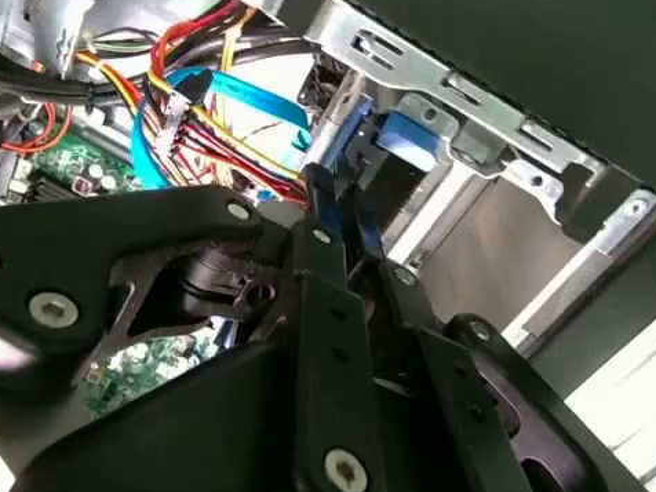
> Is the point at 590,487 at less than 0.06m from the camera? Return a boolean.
False
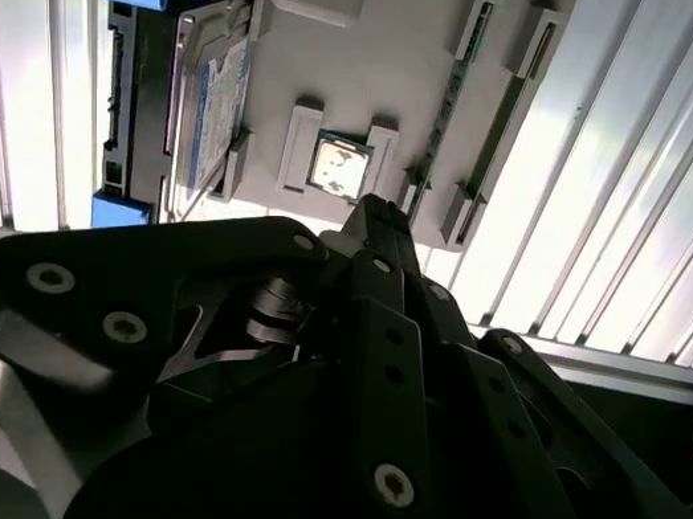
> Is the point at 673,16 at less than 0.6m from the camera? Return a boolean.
True
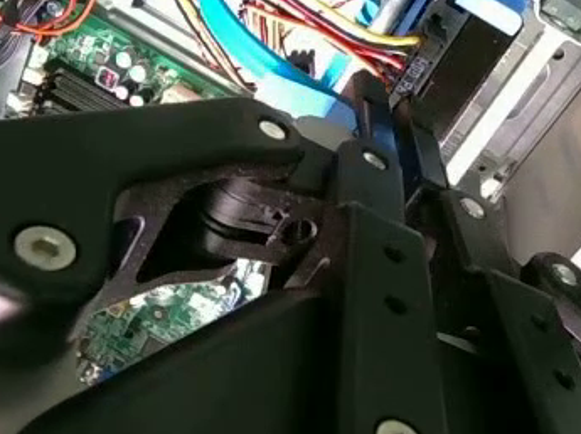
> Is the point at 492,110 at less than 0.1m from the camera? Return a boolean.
False
